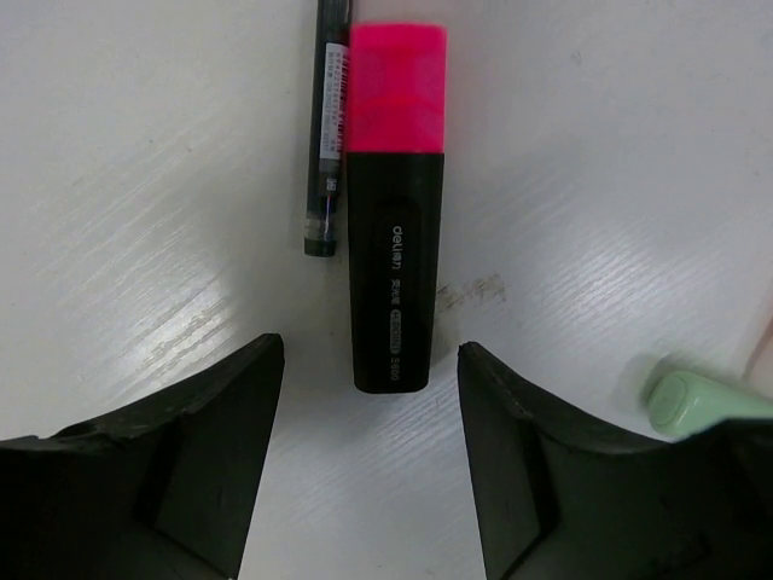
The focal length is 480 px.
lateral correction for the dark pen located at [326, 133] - Left.
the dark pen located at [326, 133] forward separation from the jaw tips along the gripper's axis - 3.7cm.
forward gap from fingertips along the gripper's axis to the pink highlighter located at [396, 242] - 1.5cm.
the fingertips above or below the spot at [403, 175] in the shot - Below.
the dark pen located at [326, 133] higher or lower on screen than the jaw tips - Higher.
